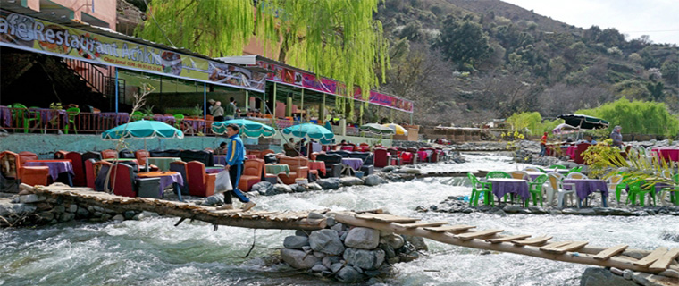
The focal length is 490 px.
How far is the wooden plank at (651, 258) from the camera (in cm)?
473.0
